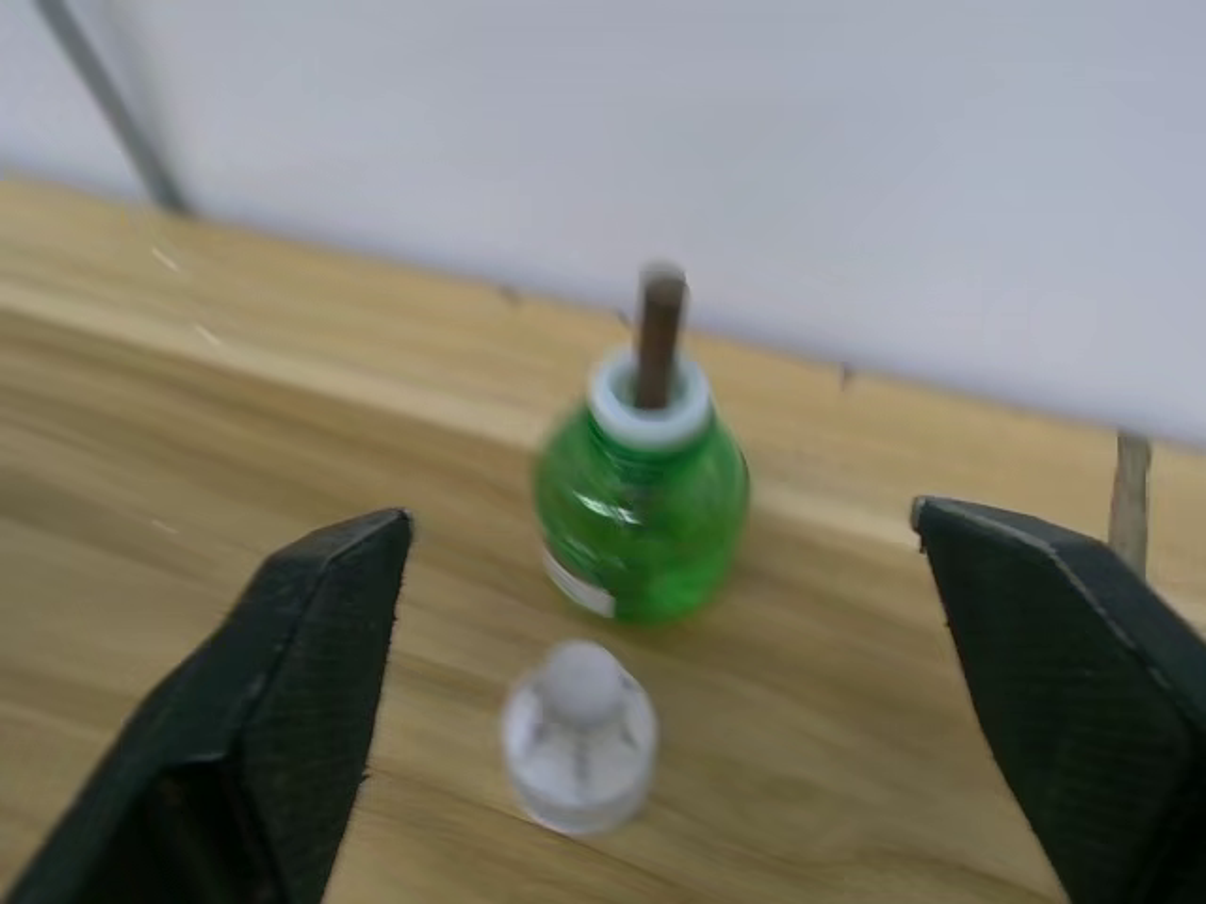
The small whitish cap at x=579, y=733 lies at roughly 12.4 cm from the camera.
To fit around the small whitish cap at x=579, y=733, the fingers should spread 2.8 cm.
